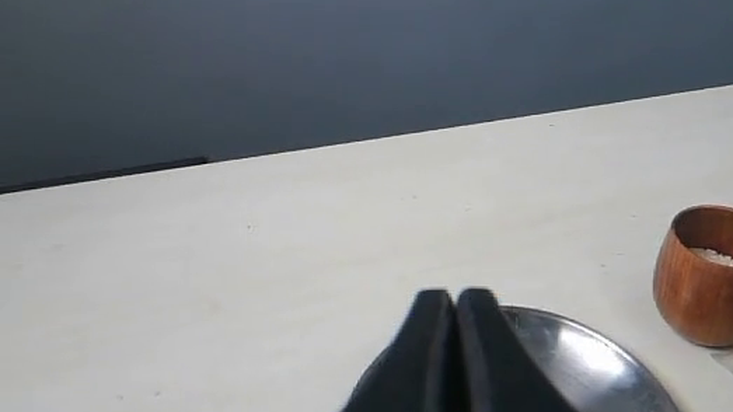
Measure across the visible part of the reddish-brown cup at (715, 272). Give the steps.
Actual size: about 9.4 cm
Edges: (700, 343), (729, 208)
Apparent size = sqrt((729 - 700)^2 + (343 - 208)^2) = 138 px
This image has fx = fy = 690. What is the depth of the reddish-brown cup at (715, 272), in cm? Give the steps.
Depth = focal length * actual size / apparent size = 690 * 9.4 / 138 = 47.0 cm
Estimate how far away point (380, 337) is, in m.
0.480
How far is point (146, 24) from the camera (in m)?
0.877
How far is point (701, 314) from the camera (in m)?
0.448
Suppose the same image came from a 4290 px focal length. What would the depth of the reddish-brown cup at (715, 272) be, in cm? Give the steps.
Depth = focal length * actual size / apparent size = 4290 * 9.4 / 138 = 292.2 cm
